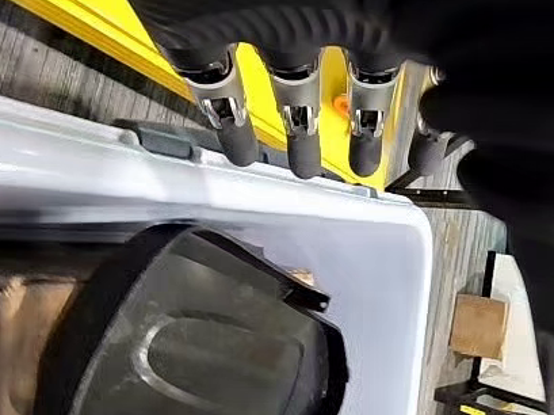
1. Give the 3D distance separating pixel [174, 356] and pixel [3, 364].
That's roughly 8 cm.
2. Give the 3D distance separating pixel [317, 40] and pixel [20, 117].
That's roughly 9 cm.
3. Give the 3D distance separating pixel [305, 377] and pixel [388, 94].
That's roughly 29 cm.
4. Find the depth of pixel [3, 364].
It's about 19 cm away.
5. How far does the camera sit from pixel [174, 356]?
It's about 25 cm away.
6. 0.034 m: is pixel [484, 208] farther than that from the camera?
Yes
